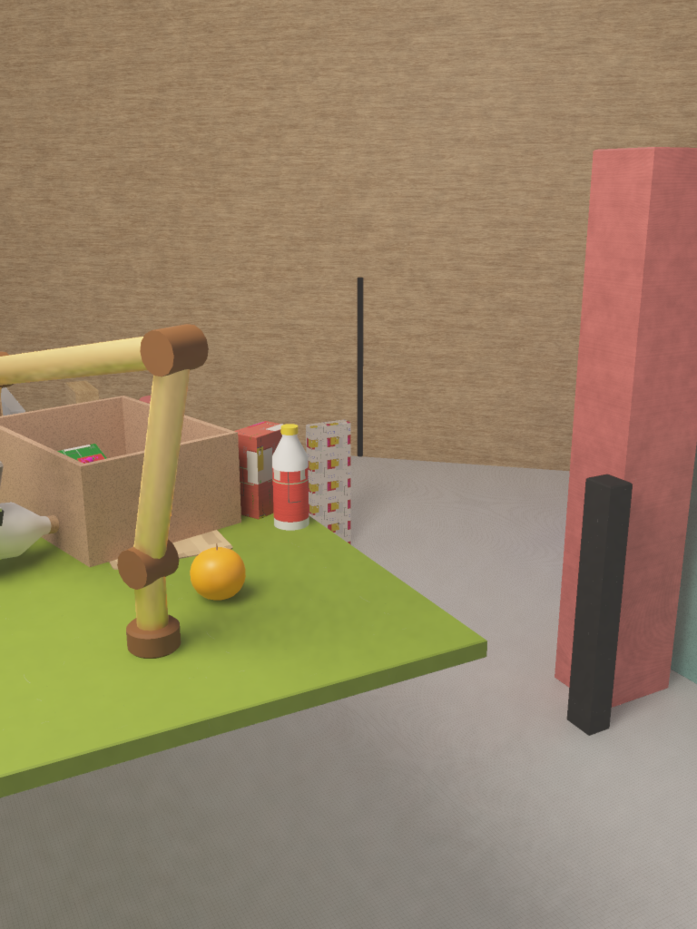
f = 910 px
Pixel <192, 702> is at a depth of 1.09 m.
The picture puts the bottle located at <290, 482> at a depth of 1.60 m.
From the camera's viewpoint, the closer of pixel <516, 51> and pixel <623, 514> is pixel <623, 514>.
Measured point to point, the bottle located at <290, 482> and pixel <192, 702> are 0.58 m apart.
